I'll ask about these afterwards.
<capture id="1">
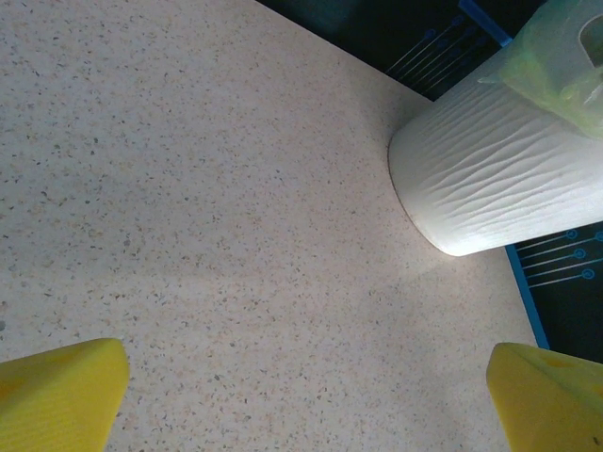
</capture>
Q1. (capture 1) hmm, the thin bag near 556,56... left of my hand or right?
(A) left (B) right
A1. B

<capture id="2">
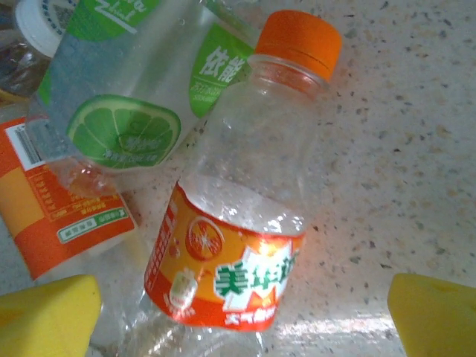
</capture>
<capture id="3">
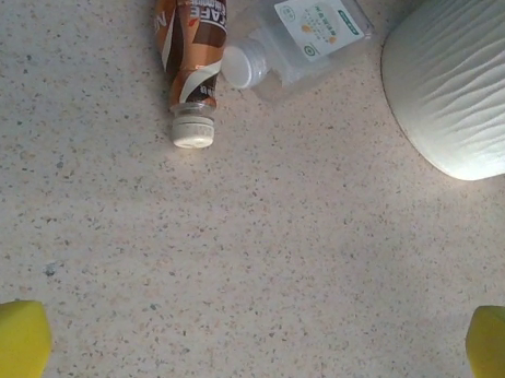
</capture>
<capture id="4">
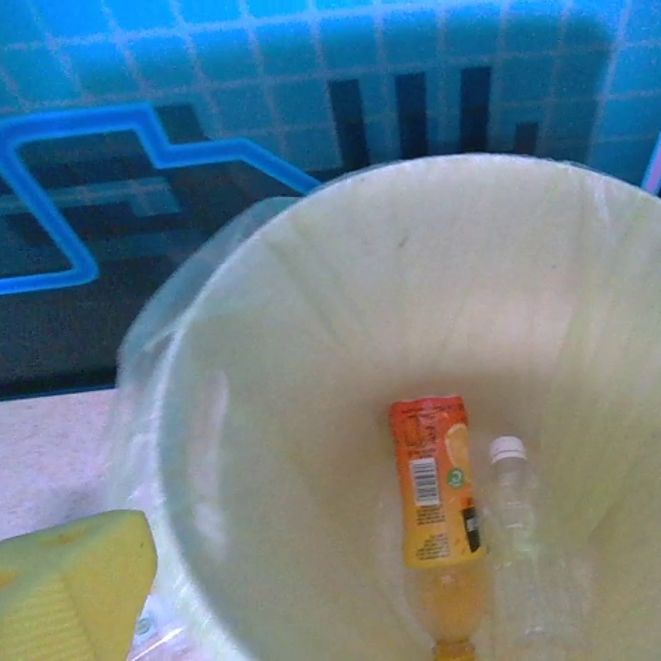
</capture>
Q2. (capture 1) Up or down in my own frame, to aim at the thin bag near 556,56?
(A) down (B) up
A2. B

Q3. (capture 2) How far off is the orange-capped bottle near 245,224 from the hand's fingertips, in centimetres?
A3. 2.1 centimetres.

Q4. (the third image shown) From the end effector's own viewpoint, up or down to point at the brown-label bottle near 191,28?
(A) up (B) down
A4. A

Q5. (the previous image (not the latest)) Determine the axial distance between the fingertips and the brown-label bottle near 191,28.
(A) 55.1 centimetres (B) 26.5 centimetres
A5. B

